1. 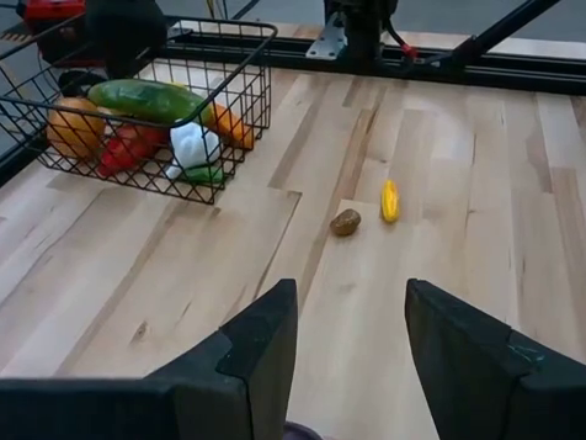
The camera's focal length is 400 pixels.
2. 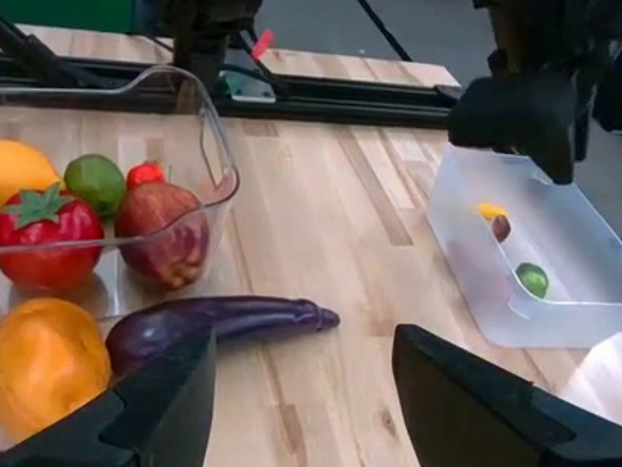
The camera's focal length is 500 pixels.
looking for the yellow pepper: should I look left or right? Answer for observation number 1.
right
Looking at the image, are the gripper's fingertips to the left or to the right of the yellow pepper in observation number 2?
right
